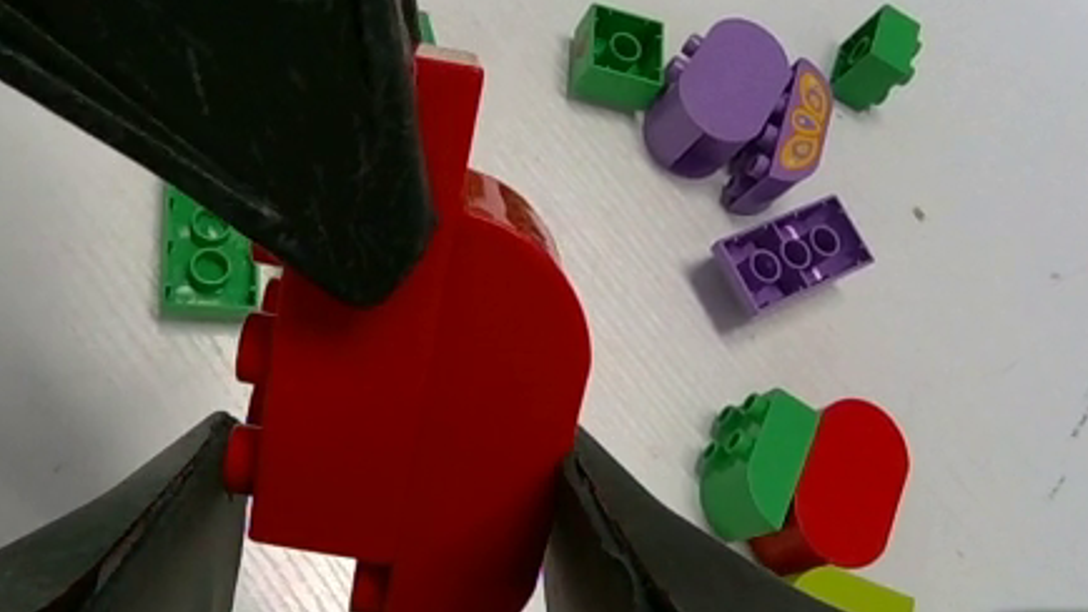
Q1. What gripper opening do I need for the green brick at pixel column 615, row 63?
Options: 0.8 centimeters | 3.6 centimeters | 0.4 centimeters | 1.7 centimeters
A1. 3.6 centimeters

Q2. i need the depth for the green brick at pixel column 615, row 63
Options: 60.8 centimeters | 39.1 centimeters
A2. 39.1 centimeters

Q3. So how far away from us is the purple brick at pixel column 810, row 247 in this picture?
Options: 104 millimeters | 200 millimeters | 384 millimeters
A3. 384 millimeters

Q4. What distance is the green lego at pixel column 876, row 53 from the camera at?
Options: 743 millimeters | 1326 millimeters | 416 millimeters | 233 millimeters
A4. 416 millimeters

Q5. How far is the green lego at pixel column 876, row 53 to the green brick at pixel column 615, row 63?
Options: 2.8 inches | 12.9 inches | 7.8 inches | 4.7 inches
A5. 4.7 inches

